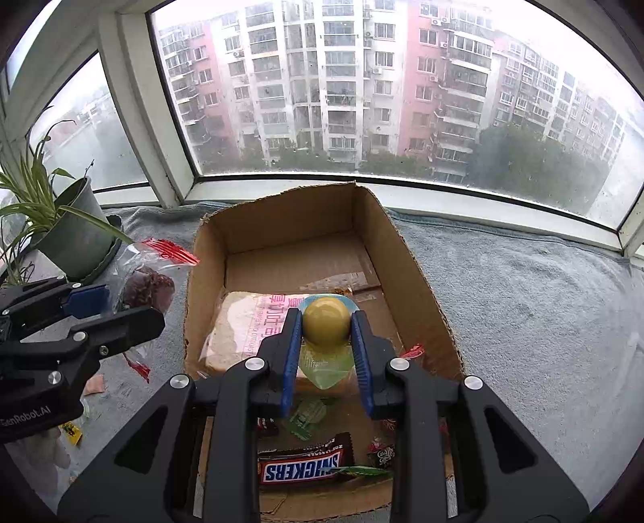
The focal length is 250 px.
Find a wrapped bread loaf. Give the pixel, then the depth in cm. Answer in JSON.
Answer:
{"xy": [246, 322], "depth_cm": 17.0}

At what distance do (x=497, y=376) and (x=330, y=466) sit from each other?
0.538 ft

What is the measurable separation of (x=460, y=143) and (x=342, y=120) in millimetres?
145

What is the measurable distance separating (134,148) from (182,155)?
0.259 ft

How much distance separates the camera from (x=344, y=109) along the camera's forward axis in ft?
0.808

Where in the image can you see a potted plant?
[75,237]

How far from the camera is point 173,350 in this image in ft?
0.663

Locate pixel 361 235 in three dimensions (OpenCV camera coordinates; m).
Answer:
(0.041, -0.020, 0.266)

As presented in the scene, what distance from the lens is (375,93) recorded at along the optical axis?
225 mm

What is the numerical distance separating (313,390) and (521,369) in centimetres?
20.2

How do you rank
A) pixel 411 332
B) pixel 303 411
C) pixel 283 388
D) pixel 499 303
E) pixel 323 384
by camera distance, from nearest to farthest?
pixel 283 388
pixel 323 384
pixel 303 411
pixel 411 332
pixel 499 303

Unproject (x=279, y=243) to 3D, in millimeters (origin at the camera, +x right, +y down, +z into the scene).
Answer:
(-49, -12, 273)

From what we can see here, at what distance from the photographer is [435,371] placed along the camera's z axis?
15.0 centimetres

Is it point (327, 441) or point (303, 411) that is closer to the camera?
point (327, 441)

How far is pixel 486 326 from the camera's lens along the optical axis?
0.651 feet

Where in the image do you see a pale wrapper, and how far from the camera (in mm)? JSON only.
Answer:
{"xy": [326, 326], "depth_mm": 108}

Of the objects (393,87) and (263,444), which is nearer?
(263,444)

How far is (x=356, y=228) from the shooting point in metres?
0.273

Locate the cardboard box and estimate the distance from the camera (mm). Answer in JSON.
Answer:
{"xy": [209, 258], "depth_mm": 223}

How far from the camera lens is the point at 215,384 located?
69 mm

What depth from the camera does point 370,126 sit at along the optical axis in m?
0.258
